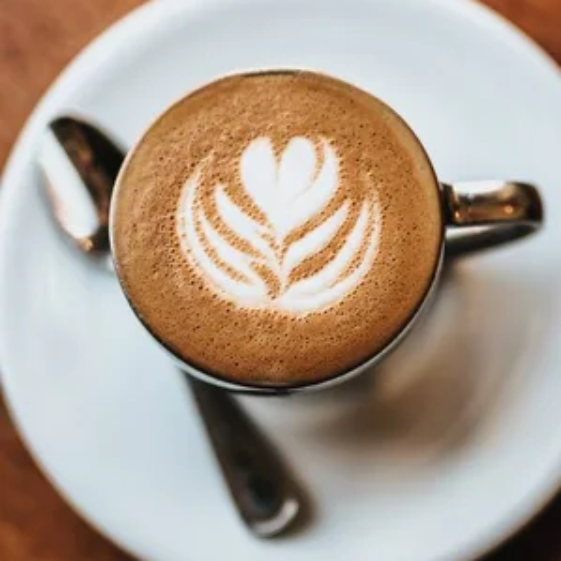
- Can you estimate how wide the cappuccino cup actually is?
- About 83 millimeters
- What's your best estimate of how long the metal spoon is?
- About 128 millimeters
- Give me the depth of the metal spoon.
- About 491 millimeters
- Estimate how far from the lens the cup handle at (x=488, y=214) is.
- About 457 millimeters
